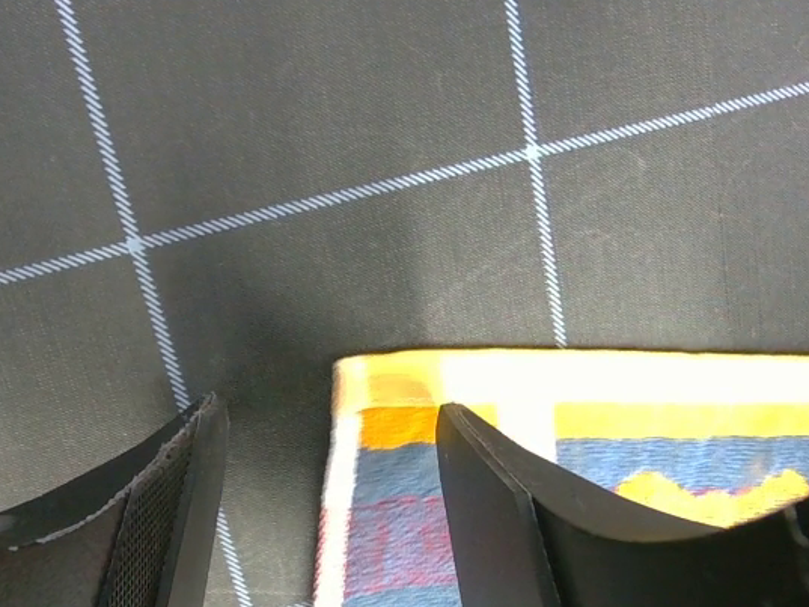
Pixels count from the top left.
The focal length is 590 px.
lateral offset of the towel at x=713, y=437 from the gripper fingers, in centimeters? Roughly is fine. right: 12 centimetres
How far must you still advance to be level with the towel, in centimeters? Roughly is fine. 1 centimetre
